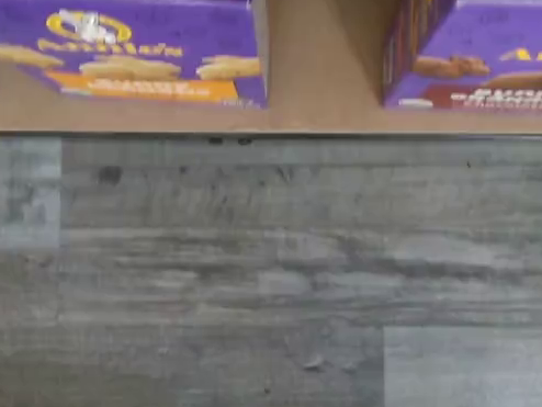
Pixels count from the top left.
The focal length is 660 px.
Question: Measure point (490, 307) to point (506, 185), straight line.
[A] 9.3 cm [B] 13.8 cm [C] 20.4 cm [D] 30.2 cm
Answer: A

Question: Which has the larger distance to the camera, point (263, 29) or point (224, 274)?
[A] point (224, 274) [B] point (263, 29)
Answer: A

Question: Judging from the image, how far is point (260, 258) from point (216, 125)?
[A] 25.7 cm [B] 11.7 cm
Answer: B

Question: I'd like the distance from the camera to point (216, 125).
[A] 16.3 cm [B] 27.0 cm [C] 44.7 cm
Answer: C

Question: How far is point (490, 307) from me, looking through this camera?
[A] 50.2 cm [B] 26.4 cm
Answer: A

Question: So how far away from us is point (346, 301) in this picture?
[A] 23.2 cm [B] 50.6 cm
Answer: B

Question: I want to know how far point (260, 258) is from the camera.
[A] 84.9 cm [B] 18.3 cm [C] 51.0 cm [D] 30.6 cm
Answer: C

